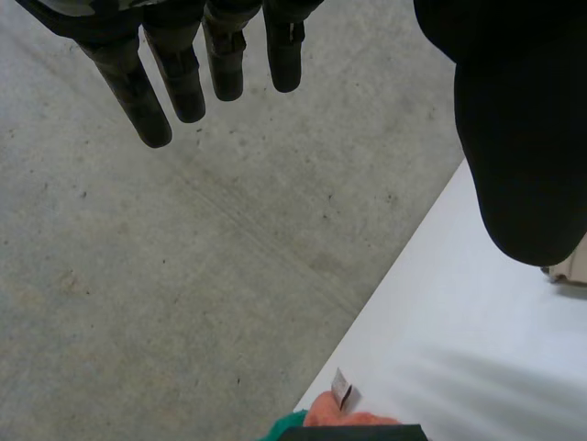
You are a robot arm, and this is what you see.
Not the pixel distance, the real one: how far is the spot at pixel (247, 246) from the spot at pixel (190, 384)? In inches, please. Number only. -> 9.3
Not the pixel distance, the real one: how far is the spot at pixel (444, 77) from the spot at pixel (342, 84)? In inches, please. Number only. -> 9.1
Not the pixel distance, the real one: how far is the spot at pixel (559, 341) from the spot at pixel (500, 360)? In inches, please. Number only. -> 1.8
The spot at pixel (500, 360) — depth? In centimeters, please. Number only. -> 27.4
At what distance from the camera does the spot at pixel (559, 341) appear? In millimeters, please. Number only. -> 241
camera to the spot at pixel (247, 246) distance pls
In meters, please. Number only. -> 0.623
